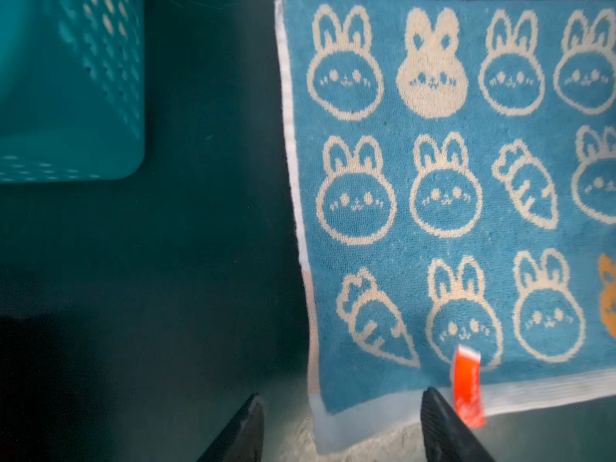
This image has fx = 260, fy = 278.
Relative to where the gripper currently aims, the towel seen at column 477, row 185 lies 92 mm right and 49 mm up.
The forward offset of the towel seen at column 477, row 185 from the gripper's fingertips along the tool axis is 107 mm.
